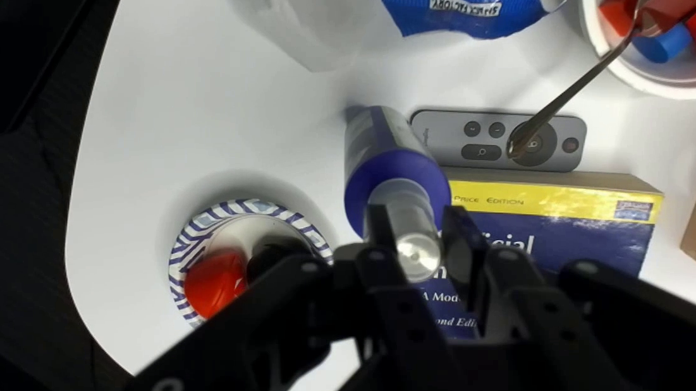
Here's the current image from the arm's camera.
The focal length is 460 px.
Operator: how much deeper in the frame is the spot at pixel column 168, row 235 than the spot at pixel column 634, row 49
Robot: 8.5 cm
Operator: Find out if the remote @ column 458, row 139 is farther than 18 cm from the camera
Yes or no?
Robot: Yes
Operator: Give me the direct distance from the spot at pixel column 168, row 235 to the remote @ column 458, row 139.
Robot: 27.4 cm
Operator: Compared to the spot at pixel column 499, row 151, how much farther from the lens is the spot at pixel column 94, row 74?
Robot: 77.3 cm
